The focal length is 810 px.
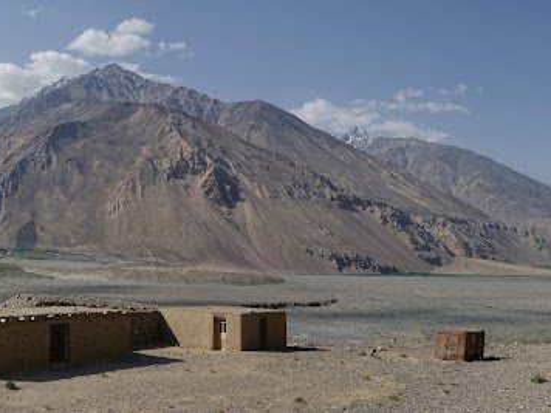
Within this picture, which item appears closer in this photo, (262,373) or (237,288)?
(262,373)

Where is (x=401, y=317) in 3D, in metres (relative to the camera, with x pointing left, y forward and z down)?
(-7.70, 50.81, 6.85)

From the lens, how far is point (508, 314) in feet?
182

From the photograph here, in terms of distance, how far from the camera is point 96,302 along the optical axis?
99.1 feet

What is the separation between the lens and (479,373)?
23010 millimetres

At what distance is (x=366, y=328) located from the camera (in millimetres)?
43289

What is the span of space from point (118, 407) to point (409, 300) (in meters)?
50.3

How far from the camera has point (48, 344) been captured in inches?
871

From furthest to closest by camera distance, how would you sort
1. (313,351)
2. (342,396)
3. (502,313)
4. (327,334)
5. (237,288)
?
(237,288)
(502,313)
(327,334)
(313,351)
(342,396)

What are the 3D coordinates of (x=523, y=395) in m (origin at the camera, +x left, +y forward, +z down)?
(-5.42, 18.36, 4.14)

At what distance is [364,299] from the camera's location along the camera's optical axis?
65493 millimetres

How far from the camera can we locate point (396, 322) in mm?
47487

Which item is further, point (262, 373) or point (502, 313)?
point (502, 313)

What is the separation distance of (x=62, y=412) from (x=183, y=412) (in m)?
2.51

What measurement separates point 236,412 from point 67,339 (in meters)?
7.54

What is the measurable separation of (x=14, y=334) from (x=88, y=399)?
4.38 meters

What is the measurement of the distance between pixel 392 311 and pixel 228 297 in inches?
513

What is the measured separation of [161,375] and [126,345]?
3.56 metres

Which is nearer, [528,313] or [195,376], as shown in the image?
[195,376]

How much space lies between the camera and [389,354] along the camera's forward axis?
27975mm

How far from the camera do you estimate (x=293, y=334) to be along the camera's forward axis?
38.8 meters

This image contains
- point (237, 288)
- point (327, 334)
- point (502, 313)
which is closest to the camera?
point (327, 334)

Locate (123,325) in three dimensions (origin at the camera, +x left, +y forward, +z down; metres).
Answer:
(4.66, 24.64, 3.65)
